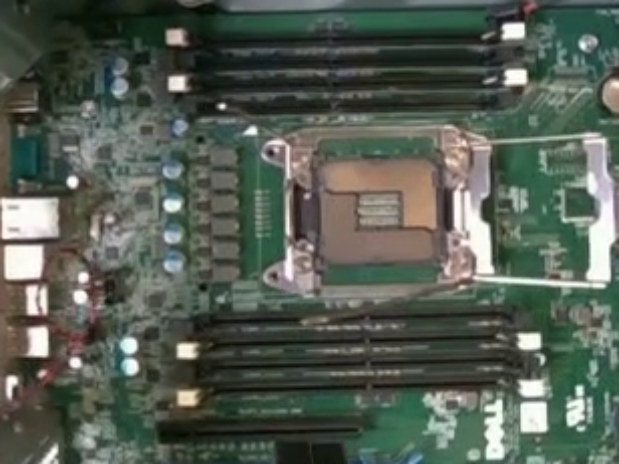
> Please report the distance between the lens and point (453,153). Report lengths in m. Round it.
0.36 m.
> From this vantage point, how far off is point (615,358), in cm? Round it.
37 cm.
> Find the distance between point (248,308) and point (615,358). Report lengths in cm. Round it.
17 cm.
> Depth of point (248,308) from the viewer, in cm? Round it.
36 cm.
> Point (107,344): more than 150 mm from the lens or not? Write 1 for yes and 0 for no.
1
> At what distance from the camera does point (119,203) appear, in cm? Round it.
35 cm.
